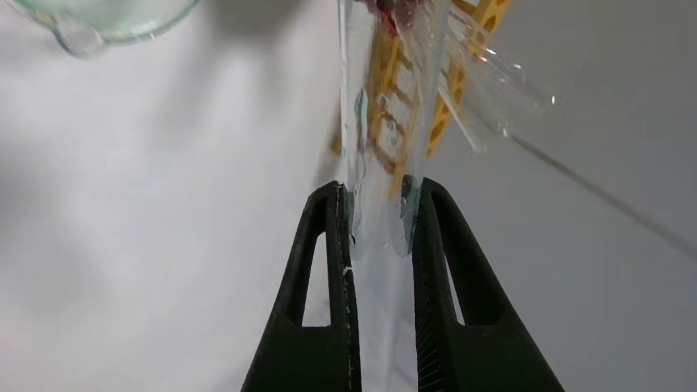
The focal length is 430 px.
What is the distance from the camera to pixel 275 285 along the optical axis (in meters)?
0.558

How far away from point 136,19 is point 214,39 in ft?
0.163

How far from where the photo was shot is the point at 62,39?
14.9 centimetres

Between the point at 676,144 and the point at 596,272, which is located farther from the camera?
the point at 596,272

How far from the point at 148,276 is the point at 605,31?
1.612 feet

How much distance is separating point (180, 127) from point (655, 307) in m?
0.547

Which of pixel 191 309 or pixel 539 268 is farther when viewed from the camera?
pixel 539 268

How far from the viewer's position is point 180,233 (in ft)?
1.100

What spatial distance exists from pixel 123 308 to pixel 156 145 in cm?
15.2

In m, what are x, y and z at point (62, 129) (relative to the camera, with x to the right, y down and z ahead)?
(-0.140, -0.033, 0.208)

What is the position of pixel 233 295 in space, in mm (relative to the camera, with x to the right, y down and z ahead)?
(-131, 114, 482)

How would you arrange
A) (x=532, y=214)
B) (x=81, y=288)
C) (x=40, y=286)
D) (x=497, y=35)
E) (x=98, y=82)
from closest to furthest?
1. (x=98, y=82)
2. (x=40, y=286)
3. (x=81, y=288)
4. (x=497, y=35)
5. (x=532, y=214)

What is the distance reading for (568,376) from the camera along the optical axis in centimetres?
60.1

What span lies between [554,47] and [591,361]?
409 millimetres

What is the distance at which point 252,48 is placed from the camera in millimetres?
274

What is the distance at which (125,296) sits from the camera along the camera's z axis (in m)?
0.328

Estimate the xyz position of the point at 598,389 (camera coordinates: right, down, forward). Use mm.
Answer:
(341, 265, 578)

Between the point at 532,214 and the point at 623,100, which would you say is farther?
the point at 532,214

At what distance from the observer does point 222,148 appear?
0.312 meters

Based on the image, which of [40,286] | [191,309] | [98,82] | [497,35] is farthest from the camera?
[497,35]

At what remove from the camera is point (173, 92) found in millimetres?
248

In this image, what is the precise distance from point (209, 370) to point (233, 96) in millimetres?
428

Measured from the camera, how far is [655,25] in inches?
16.50
